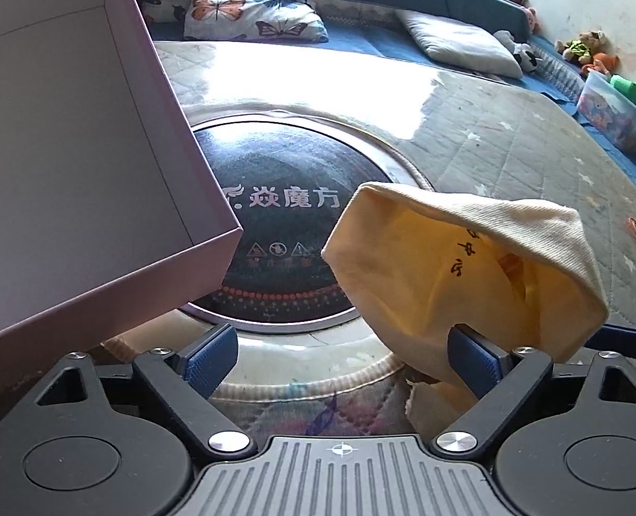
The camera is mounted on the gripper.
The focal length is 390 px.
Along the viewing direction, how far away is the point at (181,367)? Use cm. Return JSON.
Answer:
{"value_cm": 10.0}
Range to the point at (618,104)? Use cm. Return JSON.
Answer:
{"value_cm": 134.4}
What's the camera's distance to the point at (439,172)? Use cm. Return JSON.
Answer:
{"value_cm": 39.1}
